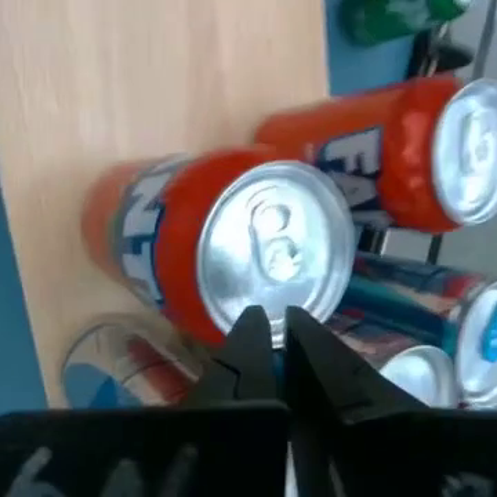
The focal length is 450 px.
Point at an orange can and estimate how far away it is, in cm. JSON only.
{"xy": [414, 142], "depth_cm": 16.4}
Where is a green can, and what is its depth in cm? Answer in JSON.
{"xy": [377, 21], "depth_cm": 42.3}
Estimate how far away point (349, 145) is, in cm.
18.5
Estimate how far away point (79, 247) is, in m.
0.218
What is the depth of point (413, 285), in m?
0.181
